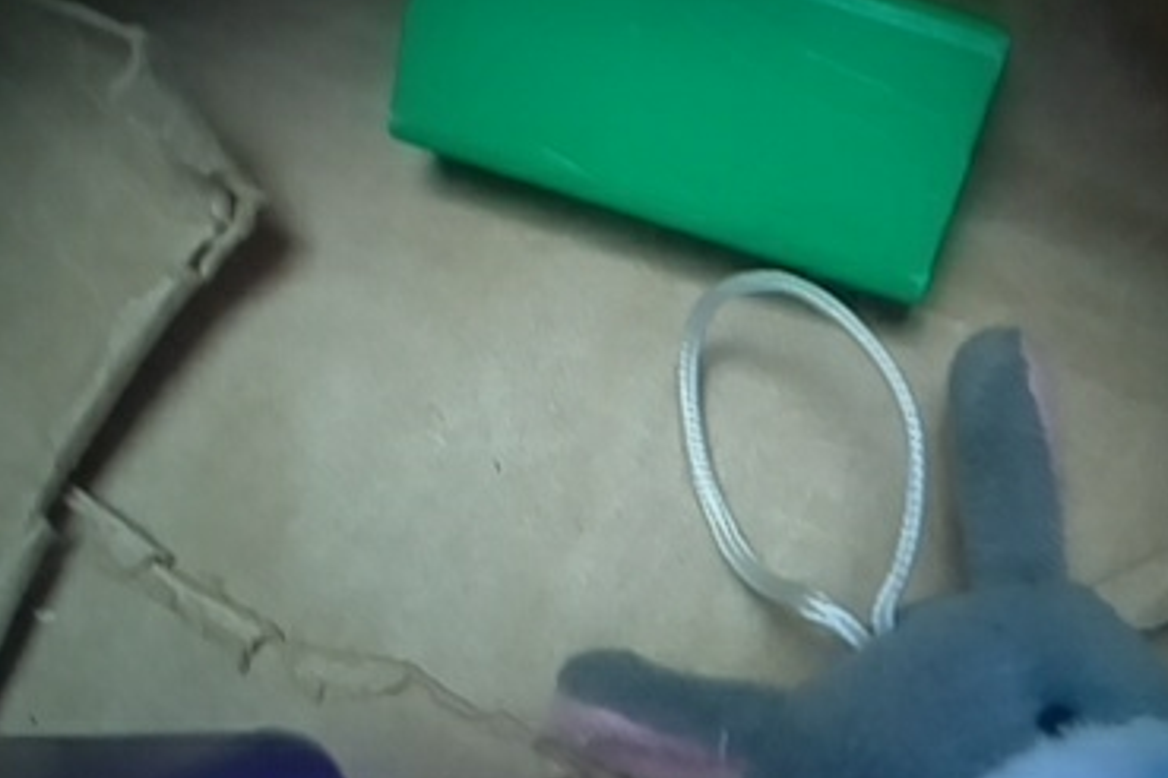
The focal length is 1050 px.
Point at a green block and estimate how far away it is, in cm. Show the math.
Position in the image: (758, 102)
Endpoints: (412, 4), (968, 168)
Size in pixels = √((968 - 412)² + (168 - 4)²) = 580 px
Real size ≈ 5.9 cm
Depth = focal length × real size / size in pixels = 1050 × 5.9 / 580 = 10.7 cm
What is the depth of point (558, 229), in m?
0.12
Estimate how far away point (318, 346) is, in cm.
11.7
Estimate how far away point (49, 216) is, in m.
0.12
